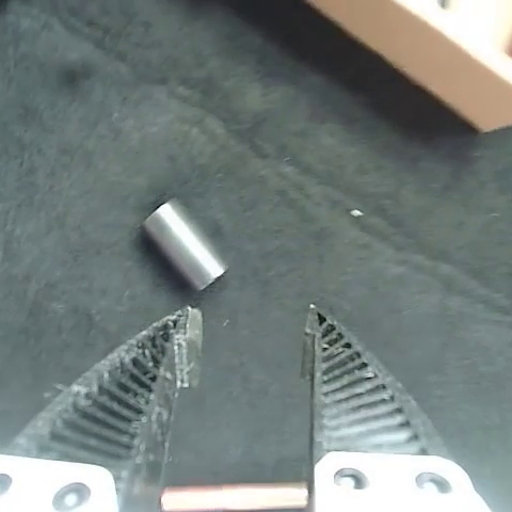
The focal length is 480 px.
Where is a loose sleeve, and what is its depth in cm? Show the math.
Pixel: (185, 245)
Edges: (155, 210), (214, 281)
Span in pixels = √((214 − 155)² + (281 − 210)²) = 92 px
Actual span ≈ 3.6 cm
Depth = focal length × actual span ÷ span in pixels = 480 × 3.6 ÷ 92 = 18.8 cm
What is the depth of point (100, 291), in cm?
20.0
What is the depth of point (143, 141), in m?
0.20
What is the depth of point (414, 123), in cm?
20.0
